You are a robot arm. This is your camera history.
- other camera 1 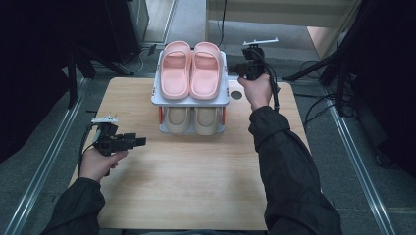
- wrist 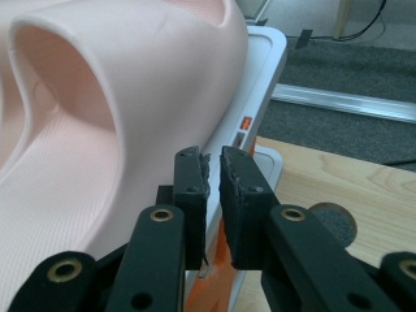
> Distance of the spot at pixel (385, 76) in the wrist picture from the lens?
118.7 centimetres
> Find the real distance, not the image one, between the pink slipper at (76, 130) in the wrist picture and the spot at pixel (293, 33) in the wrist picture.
149.5 centimetres
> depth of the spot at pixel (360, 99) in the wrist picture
114.7 centimetres
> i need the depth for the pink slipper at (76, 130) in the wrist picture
17.7 centimetres
